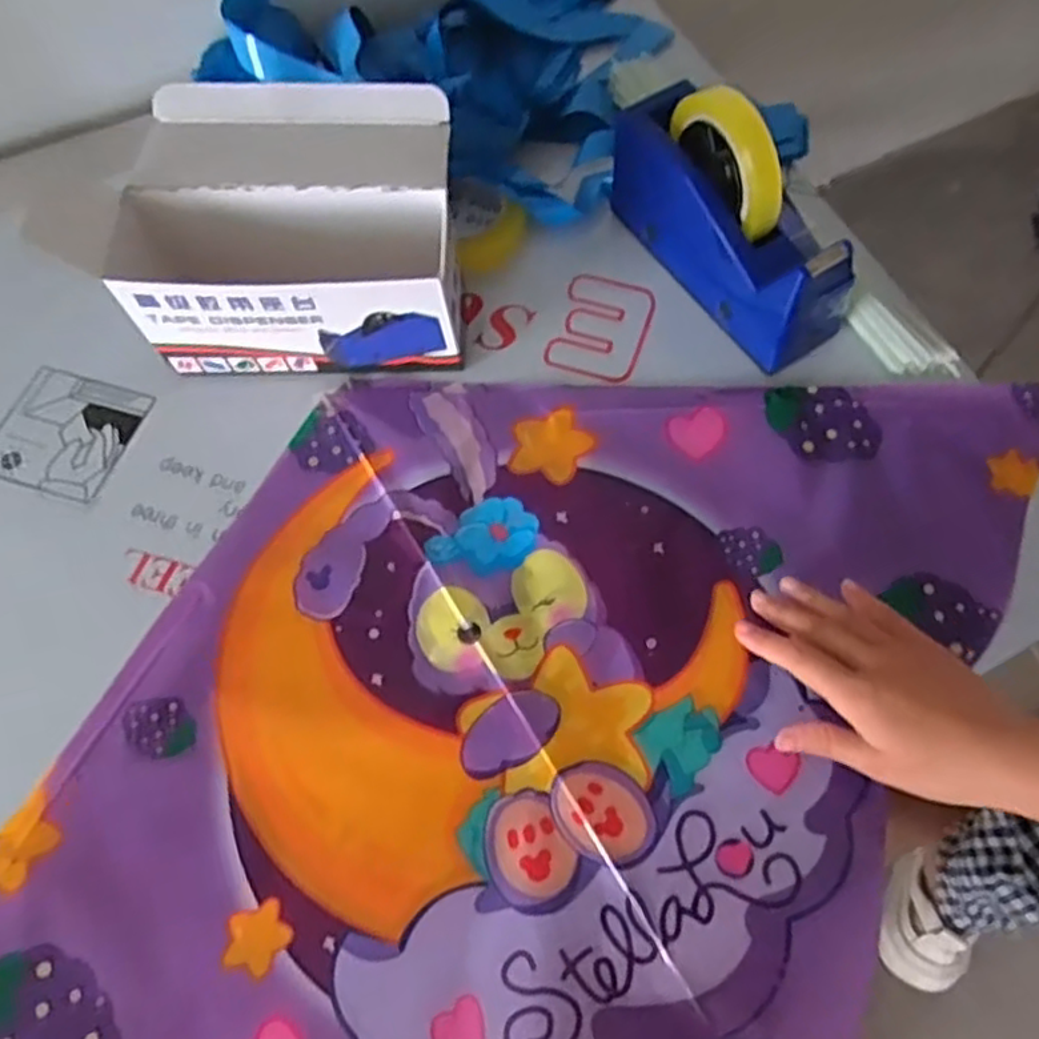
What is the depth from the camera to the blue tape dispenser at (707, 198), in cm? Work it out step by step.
Opposite edges: (643, 99), (814, 348)
Actual size parallel to the image plane ≈ 21.8 cm
Size in the image = √((814 - 643)² + (348 - 99)²) = 302 px
Focal length ≈ 820 px
Depth = focal length × actual size / size in the image = 820 × 21.8 / 302 = 59.2 cm
